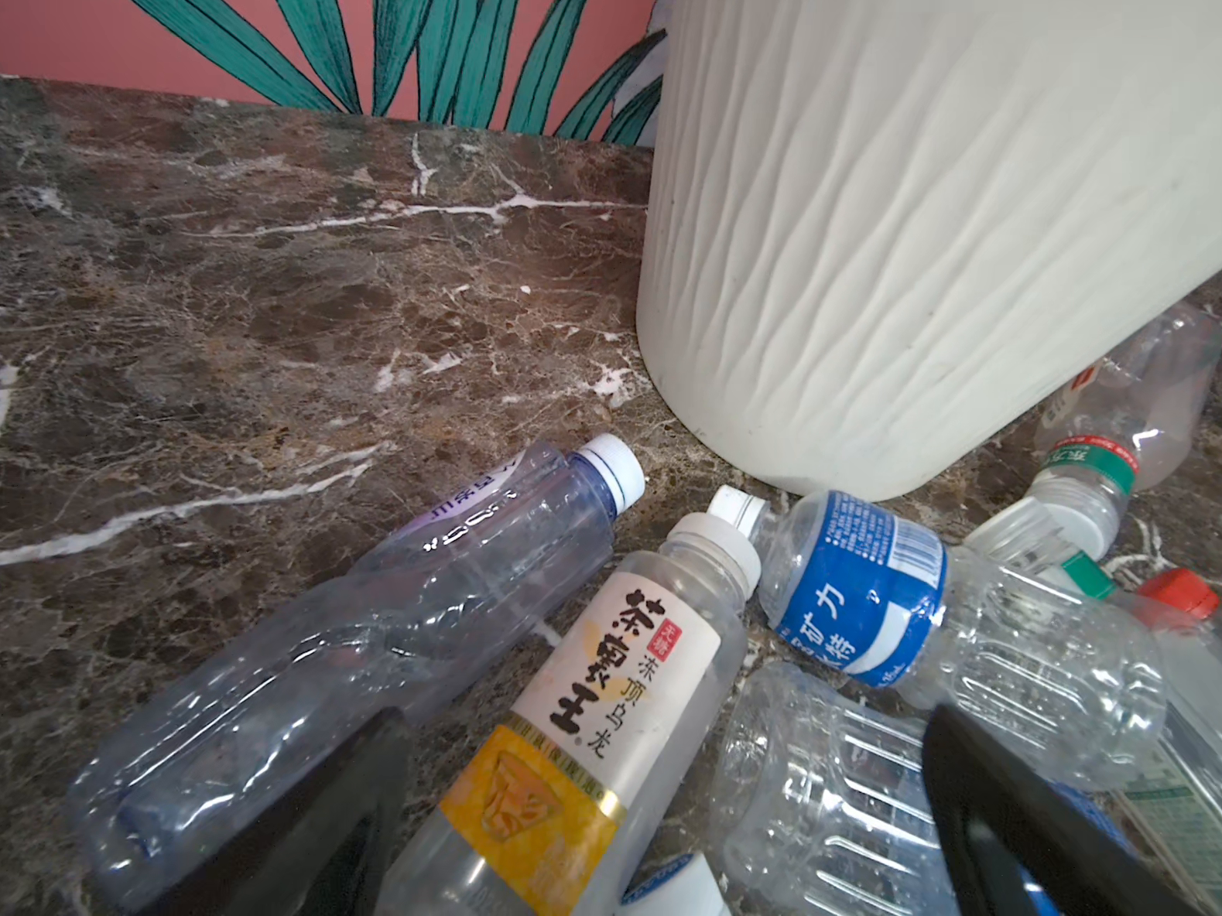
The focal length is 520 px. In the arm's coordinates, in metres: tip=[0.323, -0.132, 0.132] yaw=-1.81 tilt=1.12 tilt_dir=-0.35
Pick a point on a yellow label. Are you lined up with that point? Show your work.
Yellow label: at (529, 814)
Where the gripper would land, going straight down: (608, 778)
Gap right in the image ≈ -0.020 m
Gap up in the image ≈ -0.008 m
Image right, in the arm's axes = (cos(yaw), sin(yaw)) = (cos(-1.81), sin(-1.81)) = (-0.237, -0.972)
Image up, in the arm's axes = (-sin(yaw), cos(yaw)) = (0.972, -0.237)
Move = gap right × image right + gap up × image up = -0.020 × (-0.237, -0.972) + (-0.008) × (0.972, -0.237) = (-0.003, 0.021) m
Target = tip + move = (0.323, -0.132) + (-0.003, 0.021) = (0.320, -0.111) m
Length of the move = √((-0.003)² + 0.021²) = 0.021 m
Lined up (within 0.02 m)? 0.021 ≥ 0.02, so no
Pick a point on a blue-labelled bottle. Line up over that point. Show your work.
Blue-labelled bottle: at (942, 627)
Where the gripper would land, going straight down: (608, 778)
Gap right in the image ≈ 0.114 m
Gap up in the image ≈ 0.042 m
Image right, in the arm's axes = (cos(yaw), sin(yaw)) = (cos(-1.81), sin(-1.81)) = (-0.237, -0.972)
Image up, in the arm's axes = (-sin(yaw), cos(yaw)) = (0.972, -0.237)
Move = gap right × image right + gap up × image up = 0.114 × (-0.237, -0.972) + 0.042 × (0.972, -0.237) = (0.014, -0.121) m
Target = tip + move = (0.323, -0.132) + (0.014, -0.121) = (0.337, -0.253) m
Length of the move = √(0.014² + (-0.121)²) = 0.122 m
Lined up before moving (within 0.02 m)? 0.122 ≥ 0.02, so no
